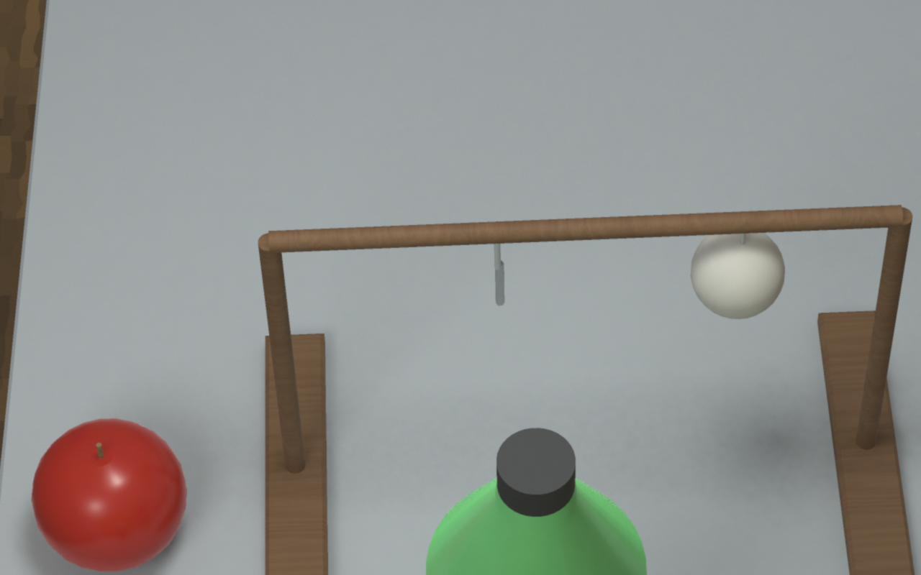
**Which is further into the scene, the surface at (3, 405) or the ball at (737, 274)? Reply in plain English.**
The surface at (3, 405), by depth.

**What's the z-distance of the surface at (92, 428) from the camera? Reply in plain English.**
Looks like 1.48 m.

**What's the z-distance of the surface at (350, 241) from the camera? Reply in plain English.**
Its depth is about 1.37 m.

**Is the surface at (805, 203) or the surface at (559, 435) the nearer one? Reply in plain English.**
The surface at (559, 435), it seems.

**Based on this photo, what's the distance between the surface at (350, 241) and the ball at (737, 274)? Reply in plain English.**
My estimate is 0.17 m.

**Compute the depth of the surface at (141, 516) in camera coordinates. Reply in plain English.**
About 1.46 m from the camera.

**Calculate the distance from the surface at (141, 516) to the surface at (805, 203). Reply in plain English.**
Roughly 0.40 m in a straight line.

